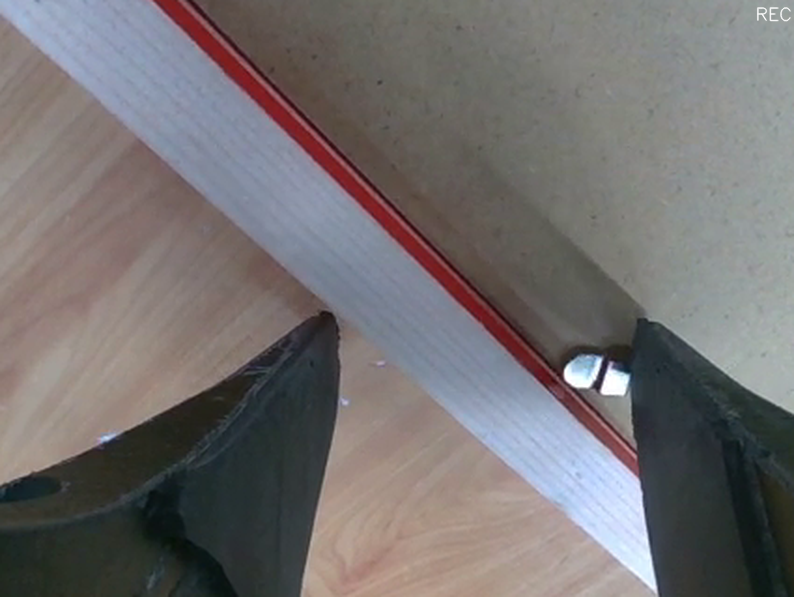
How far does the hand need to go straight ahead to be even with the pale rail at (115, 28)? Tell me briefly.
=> About 0.6 centimetres along the axis.
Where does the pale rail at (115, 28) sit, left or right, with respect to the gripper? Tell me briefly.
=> Should be left.
